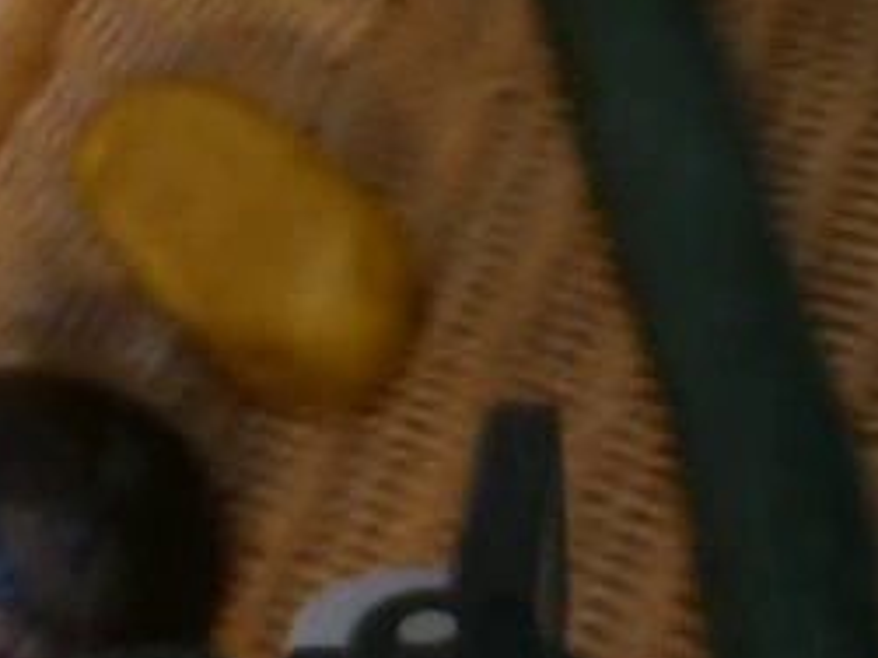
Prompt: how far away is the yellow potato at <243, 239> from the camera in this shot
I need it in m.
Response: about 0.455m

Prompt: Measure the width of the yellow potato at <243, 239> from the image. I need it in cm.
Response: about 4.8cm

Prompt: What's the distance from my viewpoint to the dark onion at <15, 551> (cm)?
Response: about 42.1cm

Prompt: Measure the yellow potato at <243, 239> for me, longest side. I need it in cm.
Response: about 8.9cm

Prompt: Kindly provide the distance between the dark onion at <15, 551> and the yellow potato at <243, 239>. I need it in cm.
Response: about 7.8cm

